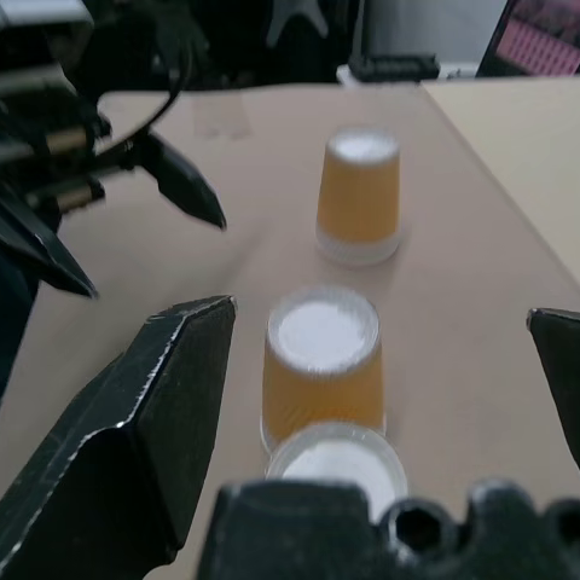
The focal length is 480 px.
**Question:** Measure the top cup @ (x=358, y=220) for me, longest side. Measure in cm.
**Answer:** about 10.0 cm

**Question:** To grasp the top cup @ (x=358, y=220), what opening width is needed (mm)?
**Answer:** about 58 mm

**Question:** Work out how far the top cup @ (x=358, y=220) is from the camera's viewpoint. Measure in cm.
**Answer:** about 34.5 cm

